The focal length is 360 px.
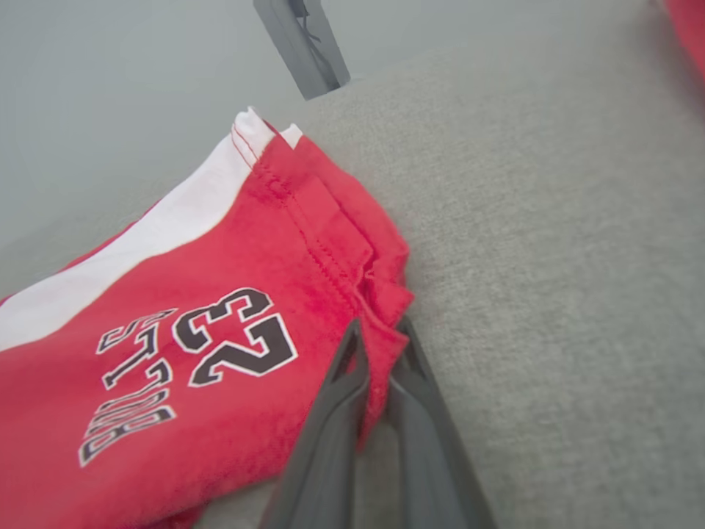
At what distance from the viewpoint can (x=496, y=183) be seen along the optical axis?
10.8cm

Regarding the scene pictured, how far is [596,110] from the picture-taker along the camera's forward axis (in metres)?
0.109

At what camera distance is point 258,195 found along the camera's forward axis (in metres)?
0.158

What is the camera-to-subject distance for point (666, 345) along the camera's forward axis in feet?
0.218

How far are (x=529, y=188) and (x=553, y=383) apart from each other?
0.056 metres

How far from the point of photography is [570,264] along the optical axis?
8.4cm

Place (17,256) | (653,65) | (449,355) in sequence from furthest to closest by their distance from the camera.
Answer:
(17,256) → (653,65) → (449,355)

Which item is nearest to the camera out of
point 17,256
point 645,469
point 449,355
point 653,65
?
point 645,469

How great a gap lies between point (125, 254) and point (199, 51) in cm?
40.9

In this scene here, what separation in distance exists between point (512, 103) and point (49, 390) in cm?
19.9

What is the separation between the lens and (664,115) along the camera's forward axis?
0.322ft

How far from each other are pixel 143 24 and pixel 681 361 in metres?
0.580

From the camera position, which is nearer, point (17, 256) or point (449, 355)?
point (449, 355)

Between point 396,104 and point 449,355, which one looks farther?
point 396,104

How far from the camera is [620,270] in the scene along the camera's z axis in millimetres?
78

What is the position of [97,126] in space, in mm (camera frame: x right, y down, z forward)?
(-364, -196, 547)

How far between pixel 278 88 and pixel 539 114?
0.467 meters

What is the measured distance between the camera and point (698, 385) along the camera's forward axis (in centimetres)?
6.1

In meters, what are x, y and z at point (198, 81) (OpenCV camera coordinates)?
(-0.202, -0.240, 0.506)

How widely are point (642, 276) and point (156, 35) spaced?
561 mm

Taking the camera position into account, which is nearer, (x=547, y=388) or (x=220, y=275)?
(x=547, y=388)

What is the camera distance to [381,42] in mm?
479

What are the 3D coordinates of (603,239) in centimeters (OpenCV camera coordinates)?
(6.0, -0.6, 8.4)
